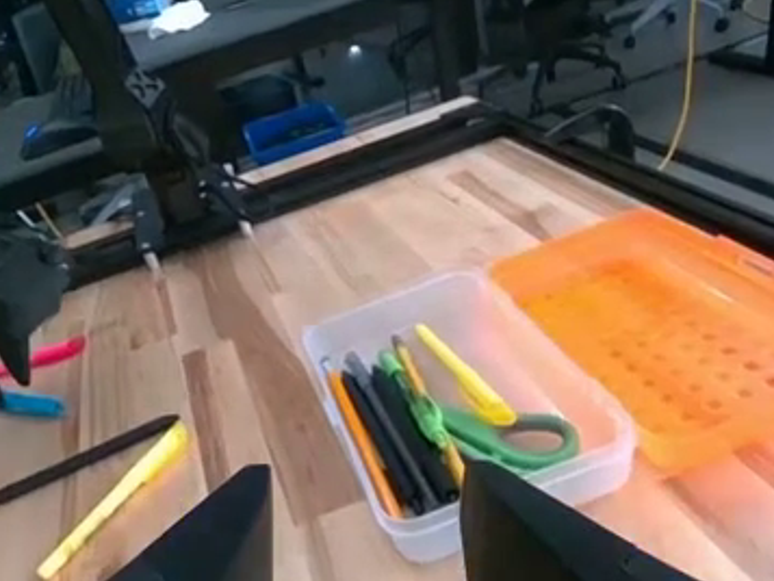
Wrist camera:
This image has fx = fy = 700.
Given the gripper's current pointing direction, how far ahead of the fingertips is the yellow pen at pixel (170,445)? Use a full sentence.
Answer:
For the fingertips to be even with the yellow pen at pixel (170,445), the arm must advance 331 millimetres.
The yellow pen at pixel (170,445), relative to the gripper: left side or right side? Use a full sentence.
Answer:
In the photo, the yellow pen at pixel (170,445) is found to the left of the gripper.
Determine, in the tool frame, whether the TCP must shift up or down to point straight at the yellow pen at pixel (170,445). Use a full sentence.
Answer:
In the gripper's own frame, pointing straight at the yellow pen at pixel (170,445) requires the gripper to move down.
